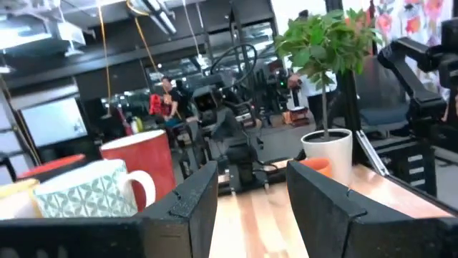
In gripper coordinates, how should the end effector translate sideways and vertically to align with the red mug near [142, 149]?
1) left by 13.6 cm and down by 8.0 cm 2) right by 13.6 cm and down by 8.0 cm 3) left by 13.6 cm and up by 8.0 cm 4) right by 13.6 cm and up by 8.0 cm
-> 1)
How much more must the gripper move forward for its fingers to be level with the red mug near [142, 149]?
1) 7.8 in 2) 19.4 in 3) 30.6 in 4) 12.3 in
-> 1)
